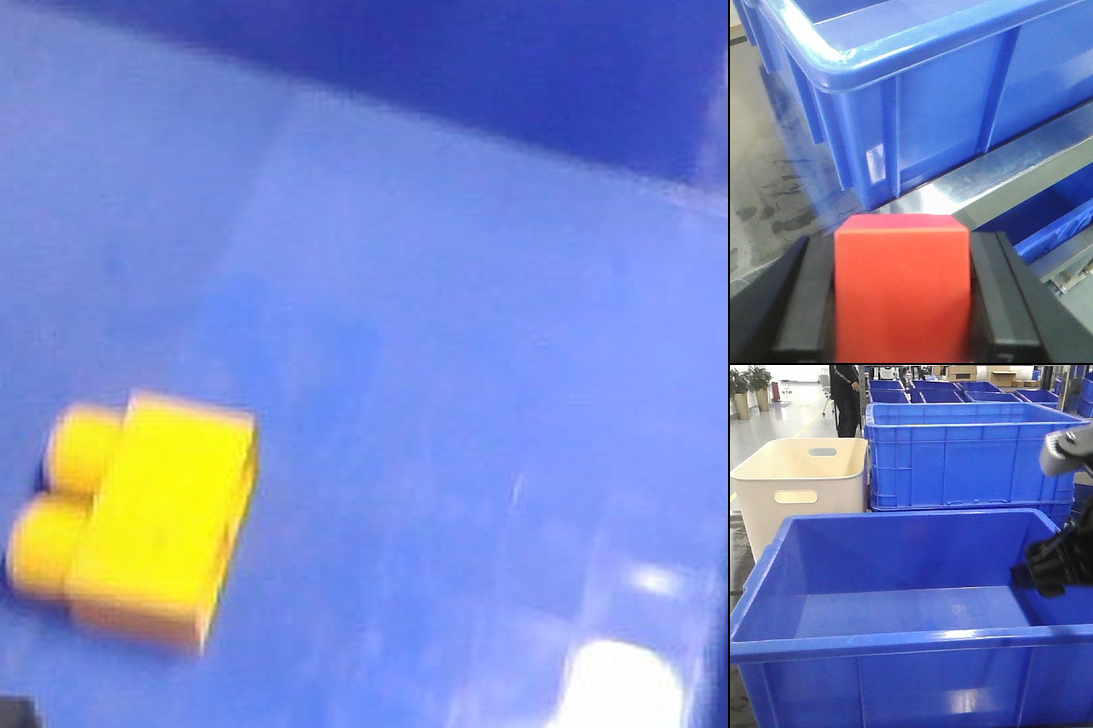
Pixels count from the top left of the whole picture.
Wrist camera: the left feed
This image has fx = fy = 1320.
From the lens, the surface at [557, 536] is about 39.5cm away.
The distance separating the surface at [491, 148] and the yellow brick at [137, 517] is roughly 20.3cm.
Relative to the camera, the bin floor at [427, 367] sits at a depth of 42.9cm.
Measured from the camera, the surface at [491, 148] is 48.4cm away.
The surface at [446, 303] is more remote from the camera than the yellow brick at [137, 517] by 8.5cm.
